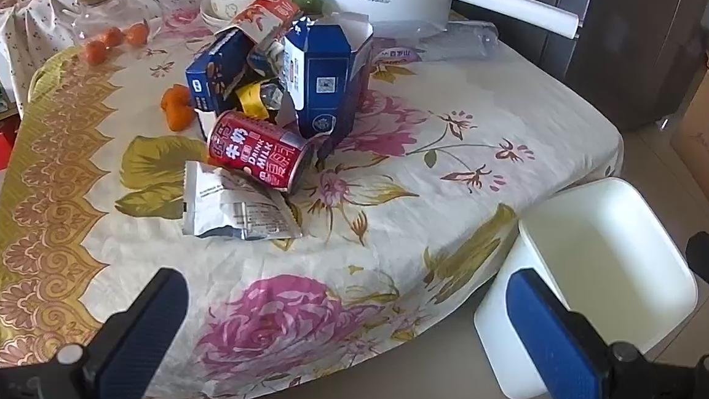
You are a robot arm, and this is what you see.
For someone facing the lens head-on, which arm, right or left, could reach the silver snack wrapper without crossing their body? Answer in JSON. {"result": "right"}
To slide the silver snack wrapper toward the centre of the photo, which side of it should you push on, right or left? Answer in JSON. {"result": "left"}
